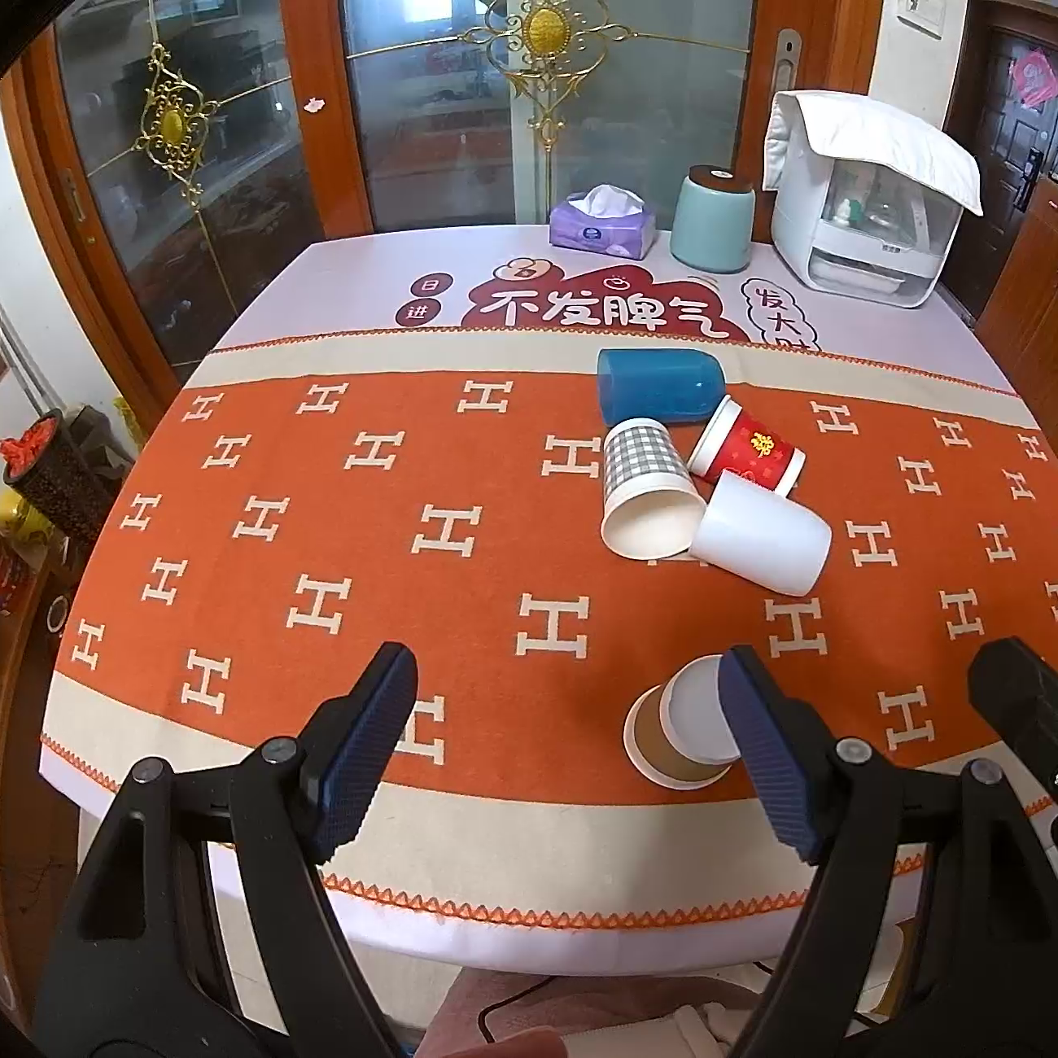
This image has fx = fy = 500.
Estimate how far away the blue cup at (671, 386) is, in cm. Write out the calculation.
True span ≈ 13.5 cm
Endpoints: (597, 388), (725, 386)
Span in pixels = √((725 − 597)² + (388 − 386)²) = 128 px
Distance = focal length × true span / span in pixels = 500 × 13.5 / 128 = 52.7 cm
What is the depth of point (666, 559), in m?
0.48
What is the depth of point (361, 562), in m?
0.48
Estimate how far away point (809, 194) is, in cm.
66.6
